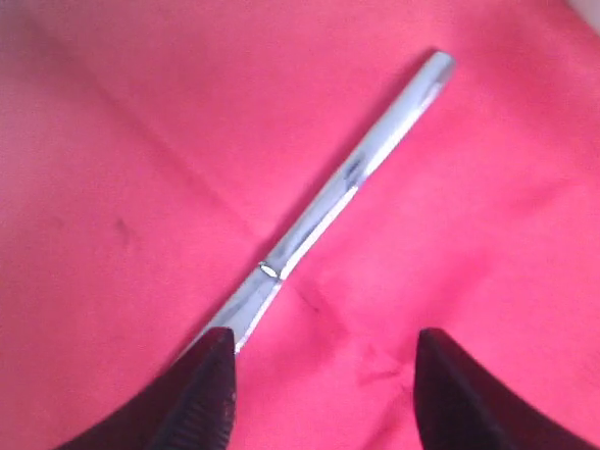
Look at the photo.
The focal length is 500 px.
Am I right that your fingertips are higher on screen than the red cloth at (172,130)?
no
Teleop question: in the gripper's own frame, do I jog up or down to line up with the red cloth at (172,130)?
up
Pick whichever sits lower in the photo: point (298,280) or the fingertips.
the fingertips
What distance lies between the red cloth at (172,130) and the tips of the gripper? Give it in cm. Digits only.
12.5
